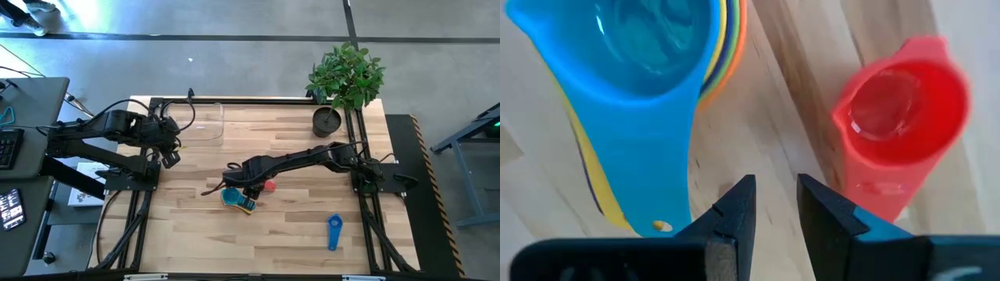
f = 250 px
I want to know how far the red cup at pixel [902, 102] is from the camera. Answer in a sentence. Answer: The range from the camera to the red cup at pixel [902, 102] is 14.2 cm.
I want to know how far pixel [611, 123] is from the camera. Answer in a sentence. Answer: The range from the camera to pixel [611, 123] is 9.5 cm.
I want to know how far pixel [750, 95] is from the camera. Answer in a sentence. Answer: The range from the camera to pixel [750, 95] is 15.7 cm.
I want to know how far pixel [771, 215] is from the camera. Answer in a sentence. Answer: The range from the camera to pixel [771, 215] is 18.1 cm.
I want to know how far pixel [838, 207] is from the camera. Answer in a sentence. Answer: The range from the camera to pixel [838, 207] is 7.4 cm.
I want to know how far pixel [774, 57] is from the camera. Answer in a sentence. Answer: The range from the camera to pixel [774, 57] is 15.0 cm.
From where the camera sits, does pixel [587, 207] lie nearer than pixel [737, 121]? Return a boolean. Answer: False
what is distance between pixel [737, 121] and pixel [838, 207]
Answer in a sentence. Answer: Taking depth into account, pixel [737, 121] and pixel [838, 207] are 10.0 cm apart.
